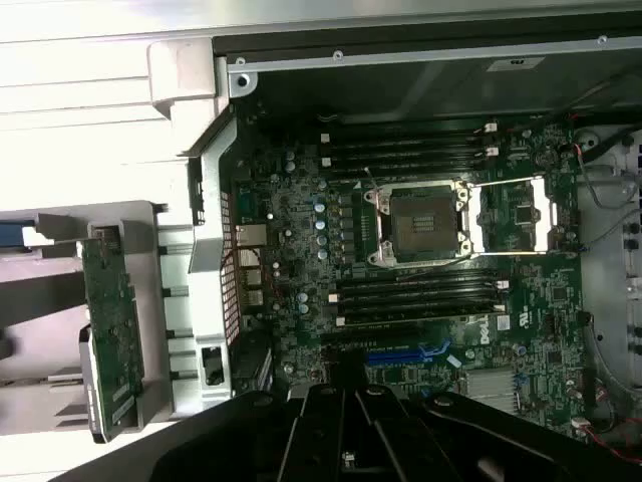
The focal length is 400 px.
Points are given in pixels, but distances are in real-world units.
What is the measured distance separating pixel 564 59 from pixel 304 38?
0.526 ft

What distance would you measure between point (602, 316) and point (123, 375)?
1.431 feet

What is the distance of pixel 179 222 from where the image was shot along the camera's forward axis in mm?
368

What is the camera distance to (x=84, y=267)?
284mm

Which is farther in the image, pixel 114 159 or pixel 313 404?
pixel 114 159

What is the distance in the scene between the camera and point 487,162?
343 mm

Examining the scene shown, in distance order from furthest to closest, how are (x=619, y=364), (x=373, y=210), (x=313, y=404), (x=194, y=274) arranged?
(x=619, y=364) > (x=373, y=210) > (x=194, y=274) > (x=313, y=404)

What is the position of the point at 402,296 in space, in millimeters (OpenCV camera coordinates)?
(74, 45, 353)

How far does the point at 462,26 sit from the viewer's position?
0.671 ft

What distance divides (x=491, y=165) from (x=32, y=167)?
421mm

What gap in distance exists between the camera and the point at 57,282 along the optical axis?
31.7cm

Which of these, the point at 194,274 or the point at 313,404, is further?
the point at 194,274

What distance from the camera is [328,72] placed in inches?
8.59

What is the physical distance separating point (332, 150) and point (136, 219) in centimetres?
19.0

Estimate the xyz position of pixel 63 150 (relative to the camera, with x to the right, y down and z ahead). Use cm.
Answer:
(-24.0, -9.0, 36.6)

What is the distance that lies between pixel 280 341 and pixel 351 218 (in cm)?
12.7

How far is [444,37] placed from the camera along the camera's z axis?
0.674ft

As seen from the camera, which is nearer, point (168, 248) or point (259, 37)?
point (259, 37)

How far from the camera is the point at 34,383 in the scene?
1.149ft

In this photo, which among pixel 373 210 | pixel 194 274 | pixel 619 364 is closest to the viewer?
pixel 194 274

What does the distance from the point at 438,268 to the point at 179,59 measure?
0.861ft

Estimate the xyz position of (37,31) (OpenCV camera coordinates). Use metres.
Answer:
(-0.263, -0.199, 0.364)

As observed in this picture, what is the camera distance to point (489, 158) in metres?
0.338
